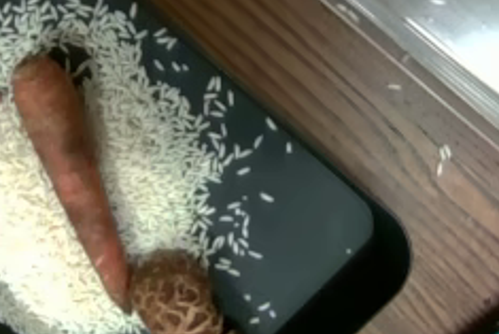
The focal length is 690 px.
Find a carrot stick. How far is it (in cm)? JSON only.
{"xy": [45, 94], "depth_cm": 29.6}
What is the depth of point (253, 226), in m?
0.317
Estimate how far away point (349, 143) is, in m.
0.306
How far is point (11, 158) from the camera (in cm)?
32.5
